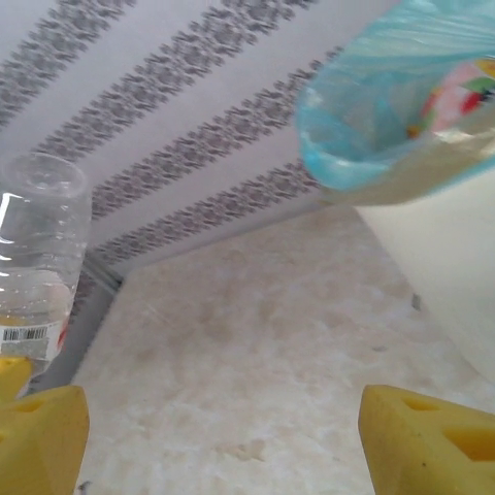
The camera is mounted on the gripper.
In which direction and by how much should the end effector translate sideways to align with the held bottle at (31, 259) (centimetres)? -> From here, 12.4 cm to the left.
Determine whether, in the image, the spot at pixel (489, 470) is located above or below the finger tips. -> The spot at pixel (489, 470) appears below the finger tips in the image.
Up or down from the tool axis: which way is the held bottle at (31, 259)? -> It's down.
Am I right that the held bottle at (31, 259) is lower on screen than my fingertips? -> No.
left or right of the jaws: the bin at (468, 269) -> Easy: right.
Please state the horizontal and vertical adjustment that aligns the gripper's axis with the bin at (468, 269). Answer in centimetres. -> Shift 14.9 cm to the right and 4.2 cm down.
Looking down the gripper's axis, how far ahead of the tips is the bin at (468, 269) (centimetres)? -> Estimated 14.4 cm.
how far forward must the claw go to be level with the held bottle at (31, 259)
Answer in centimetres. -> Estimated 16.7 cm.
